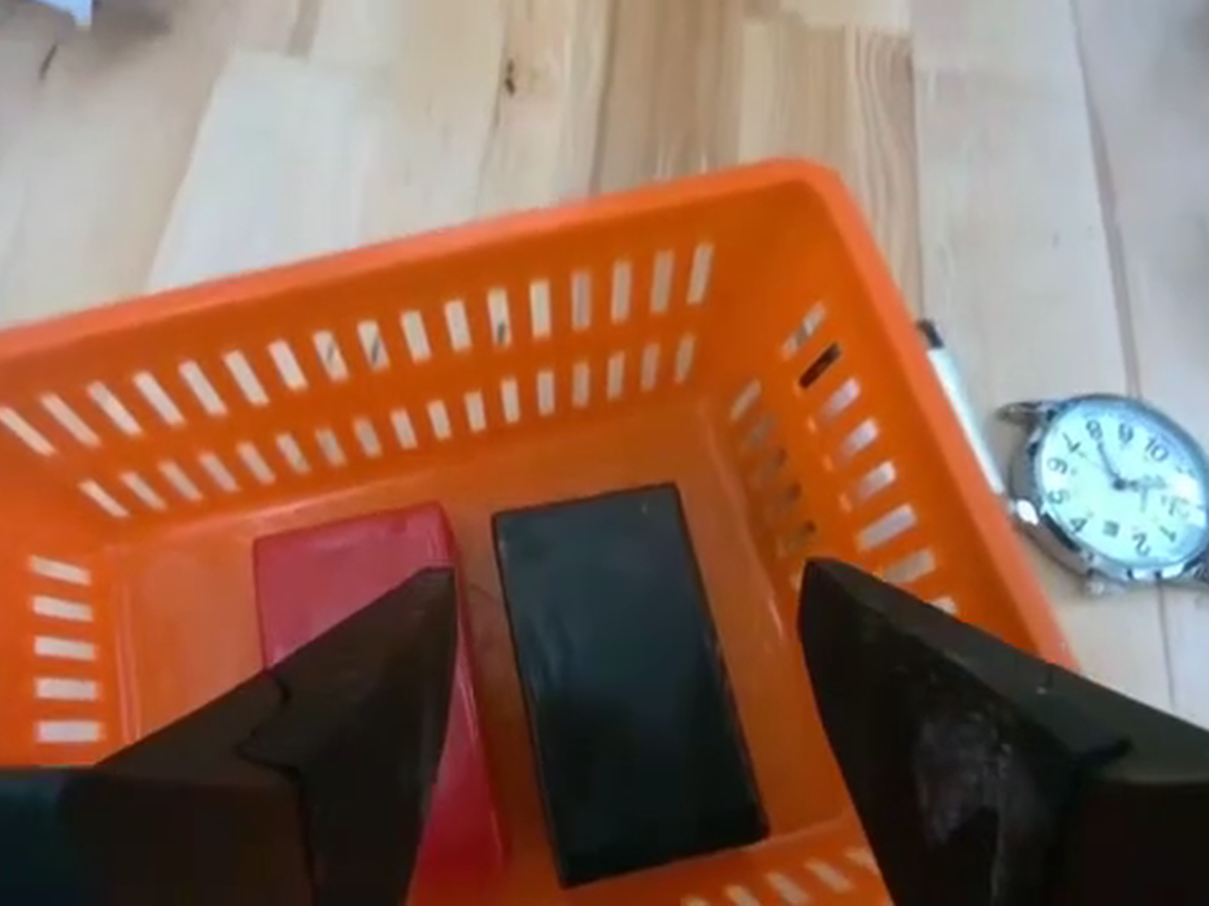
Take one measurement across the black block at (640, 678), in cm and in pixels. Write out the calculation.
Physical span ~ 3.3 cm
Endpoints: (526, 701), (722, 662)
Span in the image = sqrt((722 - 526)**2 + (701 - 662)**2) = 200 px
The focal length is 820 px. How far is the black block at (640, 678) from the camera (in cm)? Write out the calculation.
Distance from the camera = focal length * physical span / span in the image = 820 * 3.3 / 200 = 13.5 cm
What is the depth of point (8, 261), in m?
0.187
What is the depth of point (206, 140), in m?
0.200
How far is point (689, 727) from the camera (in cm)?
13.3
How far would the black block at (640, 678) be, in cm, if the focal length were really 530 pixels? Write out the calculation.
Distance from the camera = focal length * physical span / span in the image = 530 * 3.3 / 200 = 8.7 cm
